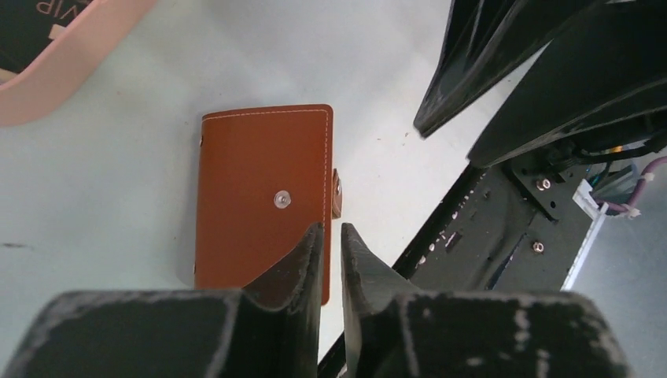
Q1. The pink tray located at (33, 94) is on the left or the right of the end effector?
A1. left

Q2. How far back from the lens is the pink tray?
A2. 158 mm

